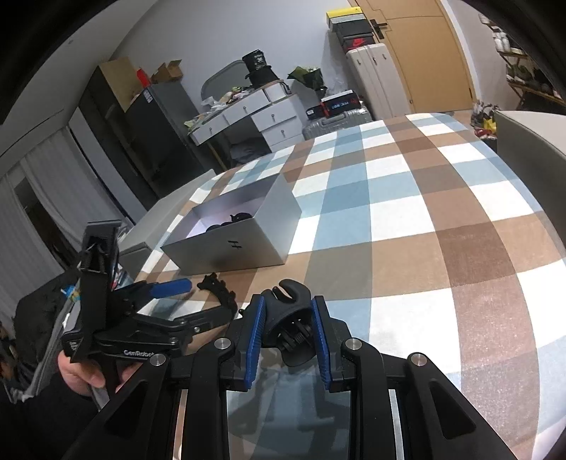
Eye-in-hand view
Q: Depth check: which is nearer the camera, the box located at (248, 244) or pixel (255, 173)?
A: The box located at (248, 244)
Q: Q: distance between the box located at (248, 244) and pixel (356, 121) in centimetres?
A: Approximately 130.6 cm
Q: Of pixel (356, 121) and pixel (161, 334), which one is farther from the camera?
A: Pixel (356, 121)
